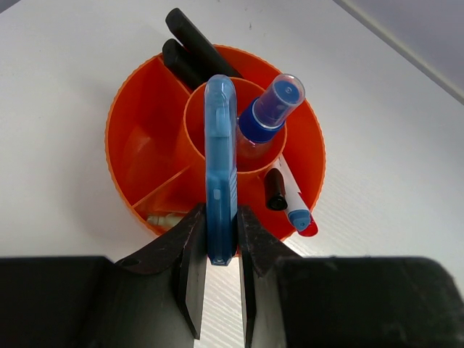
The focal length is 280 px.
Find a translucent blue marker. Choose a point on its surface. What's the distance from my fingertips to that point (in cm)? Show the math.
Where the fingertips would meet: pixel (222, 209), depth ≈ 14.9 cm
Translucent blue marker: pixel (220, 92), depth ≈ 11.5 cm
Ahead = object depth − fingertip depth = 11.5 − 14.9 = -3.4 cm
Right of the fingertips ≈ 0.0 cm
Down from the fingertips ≈ -5.1 cm
Distance = √(ahead² + right² + down²) = √((-3.4)² + 0.0² + (-5.1)²) = 6.1 cm
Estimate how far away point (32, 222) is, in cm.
21.9
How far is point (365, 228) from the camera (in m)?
0.31
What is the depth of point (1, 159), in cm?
22.5
